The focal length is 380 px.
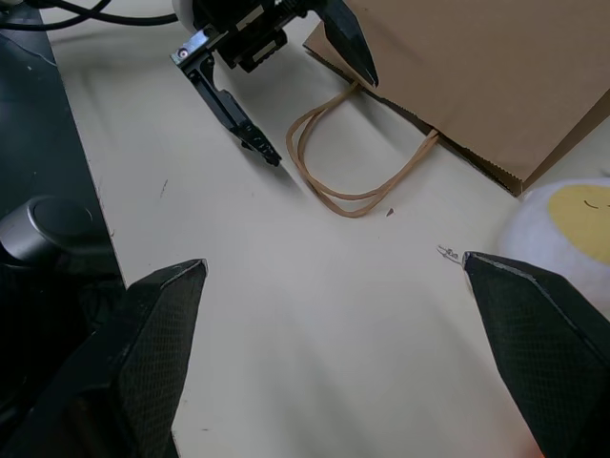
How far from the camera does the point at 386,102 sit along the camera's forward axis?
0.897 ft

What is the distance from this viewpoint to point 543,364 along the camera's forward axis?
0.070 m

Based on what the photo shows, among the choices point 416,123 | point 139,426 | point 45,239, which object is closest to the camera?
point 139,426

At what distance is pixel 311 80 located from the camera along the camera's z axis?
0.286 metres

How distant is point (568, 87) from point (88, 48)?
1.156ft

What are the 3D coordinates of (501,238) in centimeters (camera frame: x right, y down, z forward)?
(11.5, 0.5, 21.4)

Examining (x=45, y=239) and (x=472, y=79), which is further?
(x=45, y=239)

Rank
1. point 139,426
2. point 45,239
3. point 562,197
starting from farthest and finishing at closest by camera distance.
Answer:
point 45,239 > point 562,197 > point 139,426

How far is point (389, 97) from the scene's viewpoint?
270 mm

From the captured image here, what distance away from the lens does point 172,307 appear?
0.255 feet

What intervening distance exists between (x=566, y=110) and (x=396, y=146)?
9.9 cm

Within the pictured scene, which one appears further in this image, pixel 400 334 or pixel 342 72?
pixel 342 72

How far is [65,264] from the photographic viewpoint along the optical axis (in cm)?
38.0

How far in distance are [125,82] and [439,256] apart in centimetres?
26.7

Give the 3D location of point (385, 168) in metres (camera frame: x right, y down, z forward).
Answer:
(0.056, -0.039, 0.247)

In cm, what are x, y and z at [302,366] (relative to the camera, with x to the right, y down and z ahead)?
(0.1, 7.0, 18.9)

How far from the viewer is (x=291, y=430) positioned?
0.575 feet

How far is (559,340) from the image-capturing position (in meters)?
0.066

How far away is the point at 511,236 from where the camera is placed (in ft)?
0.671

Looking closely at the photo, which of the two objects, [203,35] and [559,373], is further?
[203,35]

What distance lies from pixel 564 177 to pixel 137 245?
263mm

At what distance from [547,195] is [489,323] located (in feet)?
0.463
